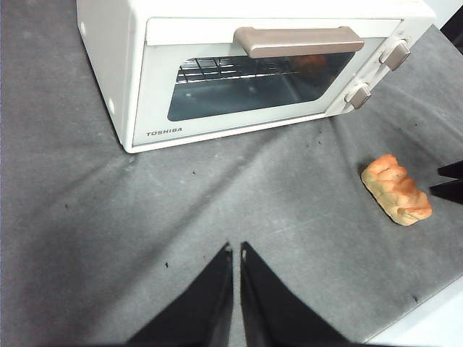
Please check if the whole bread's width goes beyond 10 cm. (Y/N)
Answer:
N
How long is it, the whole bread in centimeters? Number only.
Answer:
10.4
